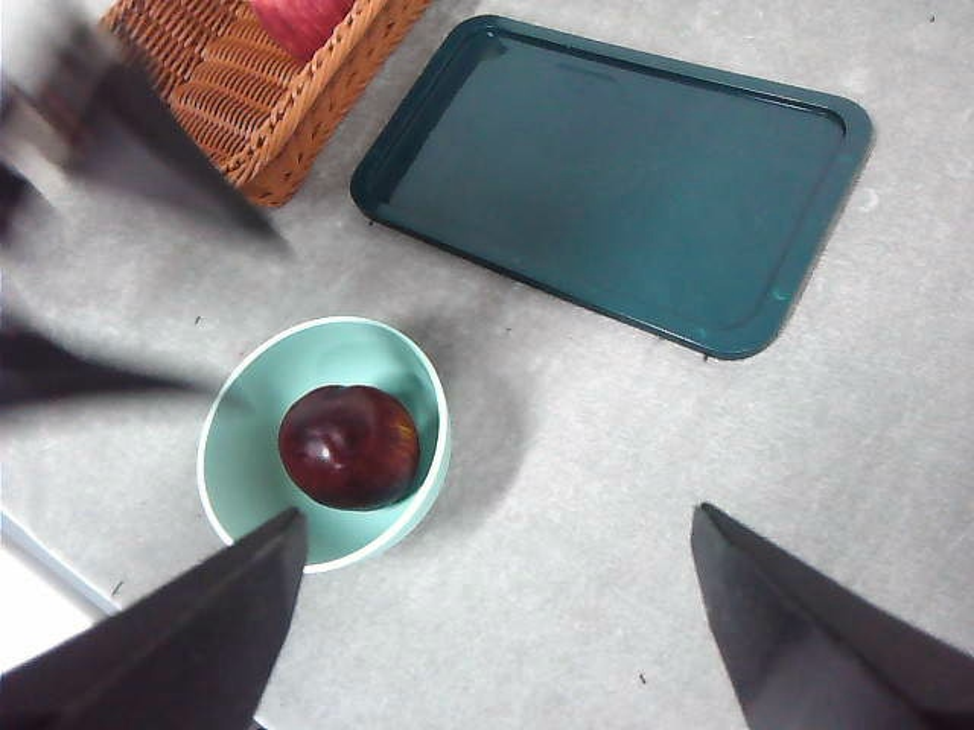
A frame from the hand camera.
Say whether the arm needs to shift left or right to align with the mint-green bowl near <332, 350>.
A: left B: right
A

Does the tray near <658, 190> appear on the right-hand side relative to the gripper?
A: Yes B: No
A

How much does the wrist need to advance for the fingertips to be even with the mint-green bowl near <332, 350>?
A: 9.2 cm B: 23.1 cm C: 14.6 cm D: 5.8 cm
B

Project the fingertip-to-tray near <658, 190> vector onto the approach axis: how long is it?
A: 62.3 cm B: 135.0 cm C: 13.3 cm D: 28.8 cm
D

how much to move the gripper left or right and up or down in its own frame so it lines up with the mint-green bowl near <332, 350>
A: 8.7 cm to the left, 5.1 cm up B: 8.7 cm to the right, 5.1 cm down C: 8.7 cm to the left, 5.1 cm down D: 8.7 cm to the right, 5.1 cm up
C

